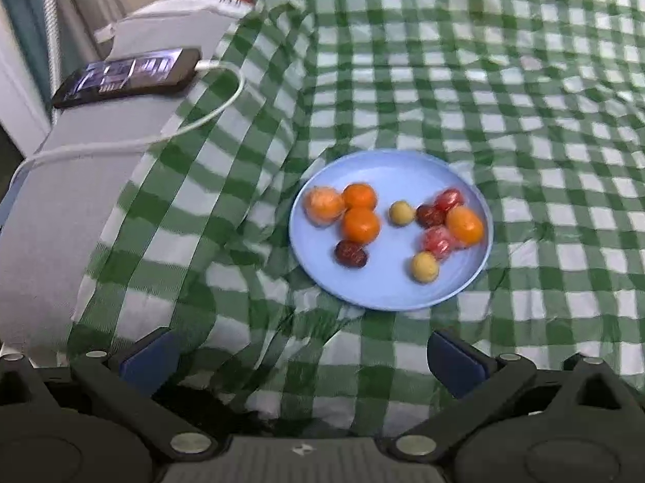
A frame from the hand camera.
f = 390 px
(1) If you read the photo like a line of Hebrew text, does the red fruit near (450, 198) come before or after the middle?
Solution: before
(2) Which half of the picture would contain the part of the green checked cloth near (544, 45), right or left, after a flip that keeps the top and bottom edges where they are?
Solution: left
